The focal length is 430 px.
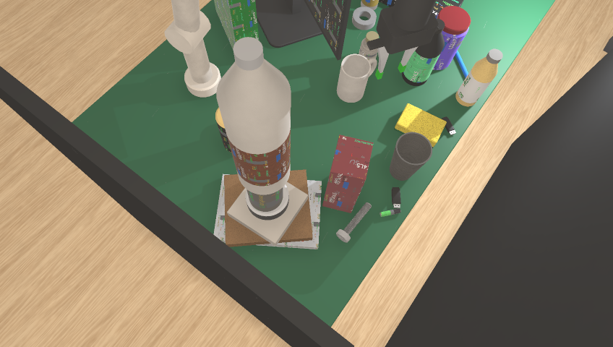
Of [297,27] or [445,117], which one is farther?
[297,27]

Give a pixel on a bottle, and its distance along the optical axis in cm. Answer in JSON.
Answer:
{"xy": [256, 118], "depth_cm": 48.3}

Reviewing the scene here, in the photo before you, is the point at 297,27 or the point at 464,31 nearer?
the point at 464,31

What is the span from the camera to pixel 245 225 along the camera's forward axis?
2.794 ft

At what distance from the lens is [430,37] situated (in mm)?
586

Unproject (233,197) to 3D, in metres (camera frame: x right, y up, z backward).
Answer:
(-0.152, -0.051, -0.890)

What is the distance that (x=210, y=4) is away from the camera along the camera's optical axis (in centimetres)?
114.2

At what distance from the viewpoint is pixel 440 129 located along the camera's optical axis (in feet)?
3.23

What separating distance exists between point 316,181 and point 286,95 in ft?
1.50

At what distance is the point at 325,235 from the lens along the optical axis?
0.91 m

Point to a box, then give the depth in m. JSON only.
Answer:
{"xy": [348, 173], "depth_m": 0.755}

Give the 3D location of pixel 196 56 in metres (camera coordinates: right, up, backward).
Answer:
(-0.235, 0.252, -0.913)

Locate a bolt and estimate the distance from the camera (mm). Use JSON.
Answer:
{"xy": [353, 223], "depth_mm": 897}

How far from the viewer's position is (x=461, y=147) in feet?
5.72

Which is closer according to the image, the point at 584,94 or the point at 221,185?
the point at 221,185

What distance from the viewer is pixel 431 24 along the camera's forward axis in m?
0.57

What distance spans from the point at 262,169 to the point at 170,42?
0.43 metres

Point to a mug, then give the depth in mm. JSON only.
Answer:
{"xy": [351, 84], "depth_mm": 972}

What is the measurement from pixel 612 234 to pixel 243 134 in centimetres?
48.5

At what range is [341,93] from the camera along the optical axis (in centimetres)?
102.2

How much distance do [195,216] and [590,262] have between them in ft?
2.31
